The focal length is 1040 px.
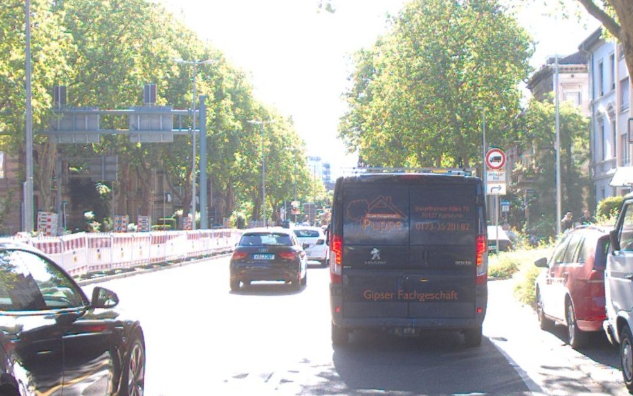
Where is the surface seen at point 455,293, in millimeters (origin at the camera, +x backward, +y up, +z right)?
(-12612, -1109, 1701)

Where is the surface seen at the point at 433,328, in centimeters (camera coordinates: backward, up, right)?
(-1259, -152, 143)

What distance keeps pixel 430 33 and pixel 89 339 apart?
6171cm

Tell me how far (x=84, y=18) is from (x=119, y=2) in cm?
397

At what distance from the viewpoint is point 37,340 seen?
20.0 ft

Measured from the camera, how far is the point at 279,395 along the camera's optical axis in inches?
369

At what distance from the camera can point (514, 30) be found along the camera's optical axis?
229 ft

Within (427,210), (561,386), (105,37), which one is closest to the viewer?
(561,386)

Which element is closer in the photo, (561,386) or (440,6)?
(561,386)

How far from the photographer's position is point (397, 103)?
219 ft

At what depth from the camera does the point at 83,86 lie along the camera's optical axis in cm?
6222

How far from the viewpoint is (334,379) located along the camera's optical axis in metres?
10.4

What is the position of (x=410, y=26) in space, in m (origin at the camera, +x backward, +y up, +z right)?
(-69.47, 10.91, 6.26)

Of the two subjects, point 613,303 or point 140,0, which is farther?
point 140,0

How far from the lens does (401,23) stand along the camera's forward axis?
2651 inches

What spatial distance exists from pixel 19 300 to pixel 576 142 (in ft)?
222

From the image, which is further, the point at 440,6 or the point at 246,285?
the point at 440,6

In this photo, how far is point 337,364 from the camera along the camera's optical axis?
11.7 metres

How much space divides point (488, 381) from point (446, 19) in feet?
192

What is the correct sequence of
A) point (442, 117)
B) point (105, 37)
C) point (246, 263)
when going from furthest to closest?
point (442, 117)
point (105, 37)
point (246, 263)

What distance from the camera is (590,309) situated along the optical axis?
1213 cm

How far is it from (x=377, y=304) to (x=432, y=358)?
3.28 feet

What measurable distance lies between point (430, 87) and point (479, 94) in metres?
3.29
